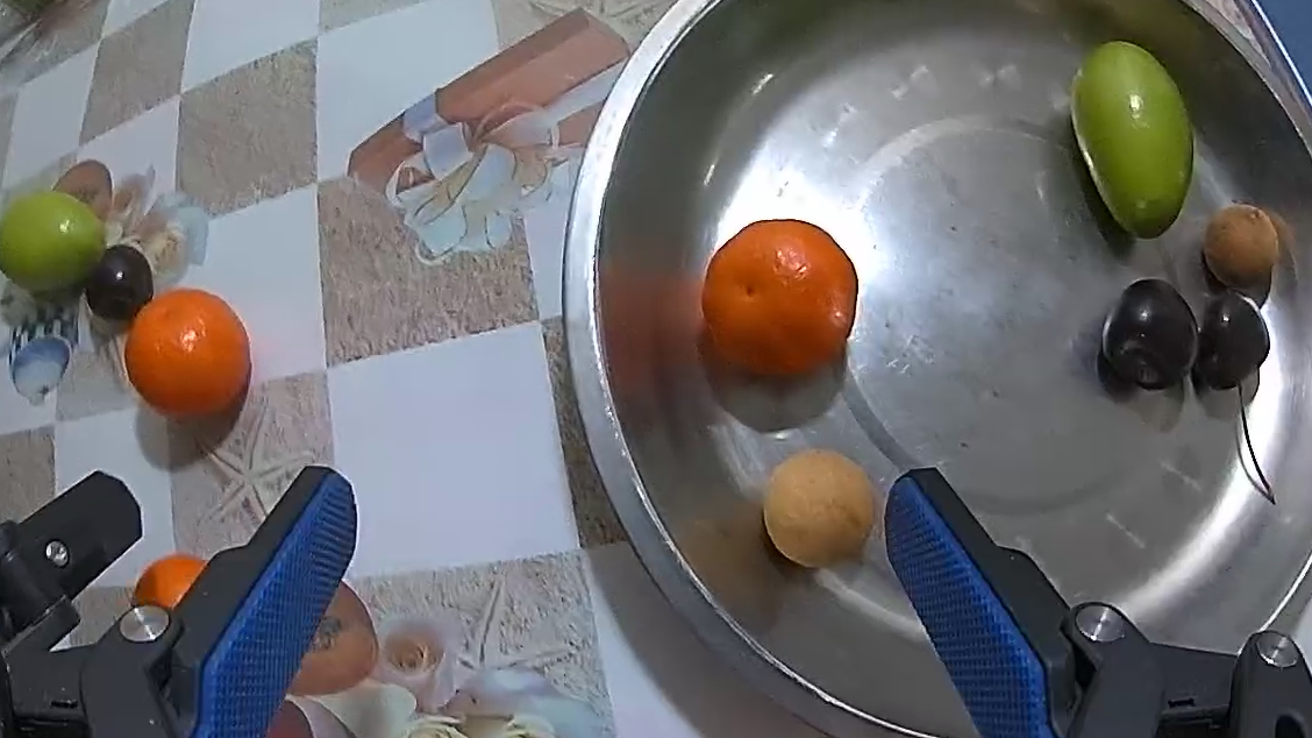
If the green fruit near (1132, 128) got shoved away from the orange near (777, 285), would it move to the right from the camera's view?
yes
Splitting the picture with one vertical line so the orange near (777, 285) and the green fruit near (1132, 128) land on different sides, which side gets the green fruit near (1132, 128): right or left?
right
